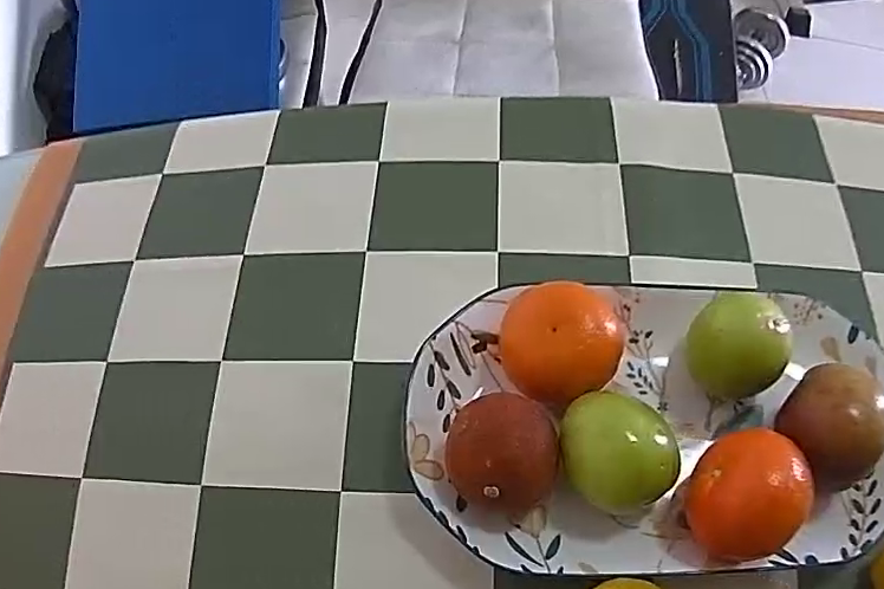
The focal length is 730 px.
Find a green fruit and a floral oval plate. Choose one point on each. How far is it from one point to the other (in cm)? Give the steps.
Green fruit: pixel (618, 445), depth ≈ 31.7 cm
Floral oval plate: pixel (565, 536), depth ≈ 34.6 cm
Offset in the image plane ≈ 5.0 cm
Depth offset = 34.6 - 31.7 = 2.9 cm
Total distance = √(offset in the image plane² + depth offset²) = √(5.0² + 2.9²) = 5.8 cm
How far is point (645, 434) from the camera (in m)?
0.319
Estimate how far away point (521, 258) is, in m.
0.424
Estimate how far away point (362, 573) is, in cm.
34.9
